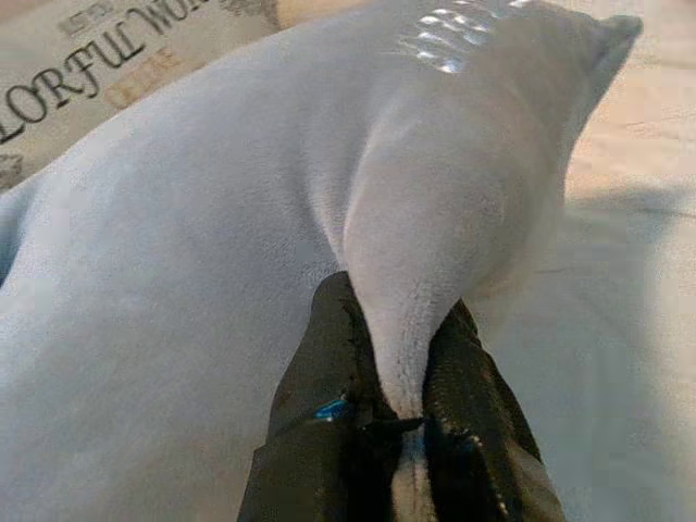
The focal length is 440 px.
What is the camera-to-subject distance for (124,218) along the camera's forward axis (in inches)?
4.71

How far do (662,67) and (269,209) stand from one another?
1.611ft

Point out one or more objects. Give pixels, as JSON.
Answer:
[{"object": "printed cushion", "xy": [97, 54]}]

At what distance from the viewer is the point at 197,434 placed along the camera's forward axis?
0.088 meters

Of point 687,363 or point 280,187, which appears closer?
point 280,187

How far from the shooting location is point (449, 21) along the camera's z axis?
0.527 feet

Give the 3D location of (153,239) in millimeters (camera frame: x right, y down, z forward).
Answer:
(-50, -4, 113)

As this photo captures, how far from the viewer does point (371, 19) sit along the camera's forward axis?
16.1 centimetres

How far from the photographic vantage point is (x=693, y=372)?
0.240m

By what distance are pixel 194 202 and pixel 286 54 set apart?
0.208 ft

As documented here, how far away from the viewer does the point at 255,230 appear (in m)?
0.110

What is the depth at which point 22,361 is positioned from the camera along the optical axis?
9.9cm

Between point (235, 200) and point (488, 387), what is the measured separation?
79 millimetres

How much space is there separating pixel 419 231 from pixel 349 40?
3.99 inches

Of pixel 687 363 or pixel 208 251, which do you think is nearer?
pixel 208 251

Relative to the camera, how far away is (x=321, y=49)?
0.481 ft

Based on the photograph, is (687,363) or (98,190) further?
(687,363)

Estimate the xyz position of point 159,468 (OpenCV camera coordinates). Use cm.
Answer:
(-3.6, 4.1, 8.4)
